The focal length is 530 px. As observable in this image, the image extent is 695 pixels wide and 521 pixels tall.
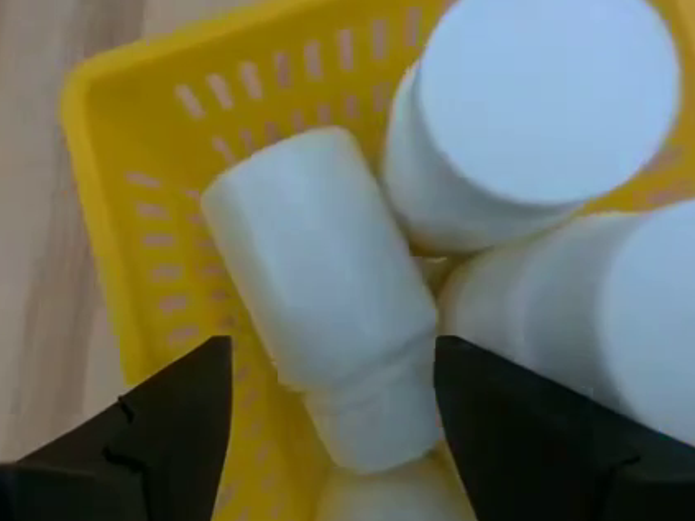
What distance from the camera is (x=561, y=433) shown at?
0.069 meters

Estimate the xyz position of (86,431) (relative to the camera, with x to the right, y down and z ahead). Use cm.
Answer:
(-3.2, 2.1, 6.2)

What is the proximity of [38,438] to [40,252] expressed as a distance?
0.180ft

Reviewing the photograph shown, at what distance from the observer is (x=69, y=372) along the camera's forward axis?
145mm

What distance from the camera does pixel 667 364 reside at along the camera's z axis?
0.242ft

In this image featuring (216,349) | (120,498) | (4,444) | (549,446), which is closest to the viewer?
(120,498)

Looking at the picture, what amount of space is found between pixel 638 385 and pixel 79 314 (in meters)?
0.137

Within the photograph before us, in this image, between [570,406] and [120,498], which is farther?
[570,406]

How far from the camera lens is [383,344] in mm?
106

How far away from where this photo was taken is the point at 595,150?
8.0 centimetres

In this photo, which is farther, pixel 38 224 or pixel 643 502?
pixel 38 224

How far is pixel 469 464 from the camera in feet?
0.303

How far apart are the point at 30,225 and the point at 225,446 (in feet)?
0.334

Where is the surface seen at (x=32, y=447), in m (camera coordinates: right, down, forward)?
(-0.093, 0.055, 0.144)

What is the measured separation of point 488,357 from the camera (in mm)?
94

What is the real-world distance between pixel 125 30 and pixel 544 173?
0.132 m

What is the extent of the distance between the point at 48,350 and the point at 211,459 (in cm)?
9.2

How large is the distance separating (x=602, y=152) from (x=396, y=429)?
0.063m

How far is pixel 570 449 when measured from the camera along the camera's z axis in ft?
0.220

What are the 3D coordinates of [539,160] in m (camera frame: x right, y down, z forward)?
(0.027, -0.014, 0.080)

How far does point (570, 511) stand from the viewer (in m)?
0.067

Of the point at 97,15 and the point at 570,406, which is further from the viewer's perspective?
the point at 97,15

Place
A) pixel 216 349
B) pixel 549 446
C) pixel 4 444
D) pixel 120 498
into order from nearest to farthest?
pixel 120 498, pixel 549 446, pixel 216 349, pixel 4 444
